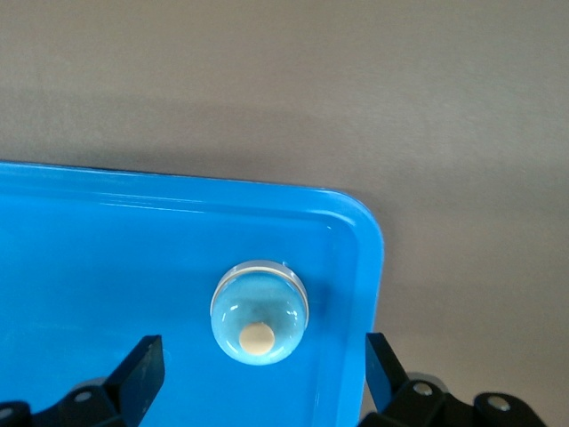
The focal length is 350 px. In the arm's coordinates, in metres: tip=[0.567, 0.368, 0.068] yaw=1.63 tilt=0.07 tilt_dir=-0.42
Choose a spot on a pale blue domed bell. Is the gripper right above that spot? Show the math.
Pale blue domed bell: pixel (259, 312)
Going straight down, the gripper lands at: (268, 309)
Offset right in the picture ≈ -0.005 m
Offset up in the picture ≈ -0.002 m
Picture right, in the arm's axes = (cos(yaw), sin(yaw)) = (cos(1.63), sin(1.63)) = (-0.059, 0.998)
Picture up, in the arm's axes = (-sin(yaw), cos(yaw)) = (-0.998, -0.059)
Move = offset right * picture right + offset up * picture up = -0.005 * (-0.059, 0.998) + (-0.002) * (-0.998, -0.059) = (0.002, -0.005) m
New position = tip + move = (0.567, 0.368) + (0.002, -0.005) = (0.569, 0.363) m
Length of the move = sqrt(0.002^2 + (-0.005)^2) = 0.005 m
Lined up (within 0.02 m)? 0.005 < 0.02, so yes
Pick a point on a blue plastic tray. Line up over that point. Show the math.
Blue plastic tray: pixel (107, 249)
Going straight down, the gripper lands at: (268, 309)
Offset right in the picture ≈ -0.109 m
Offset up in the picture ≈ 0.026 m
Picture right, in the arm's axes = (cos(yaw), sin(yaw)) = (cos(1.63), sin(1.63)) = (-0.059, 0.998)
Picture up, in the arm's axes = (-sin(yaw), cos(yaw)) = (-0.998, -0.059)
Move = offset right * picture right + offset up * picture up = -0.109 * (-0.059, 0.998) + 0.026 * (-0.998, -0.059) = (-0.020, -0.110) m
New position = tip + move = (0.567, 0.368) + (-0.020, -0.110) = (0.547, 0.258) m
Length of the move = sqrt((-0.020)^2 + (-0.110)^2) = 0.112 m
Lined up before the move (within 0.02 m)? 0.112 >= 0.02, so no
